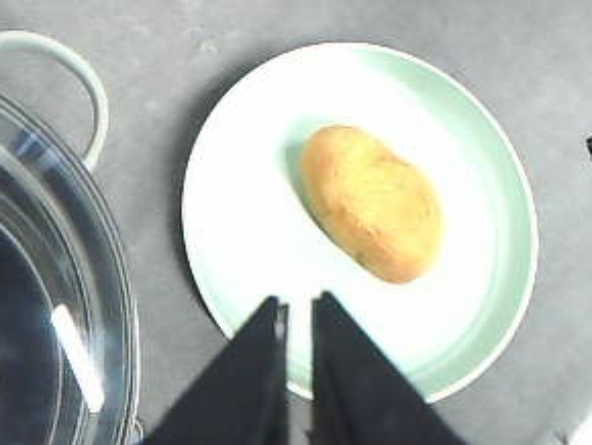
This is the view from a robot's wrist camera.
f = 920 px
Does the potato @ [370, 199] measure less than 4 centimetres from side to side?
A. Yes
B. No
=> B.
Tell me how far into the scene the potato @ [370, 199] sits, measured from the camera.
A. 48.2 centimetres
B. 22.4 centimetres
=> A.
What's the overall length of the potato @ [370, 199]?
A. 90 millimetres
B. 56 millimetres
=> A.
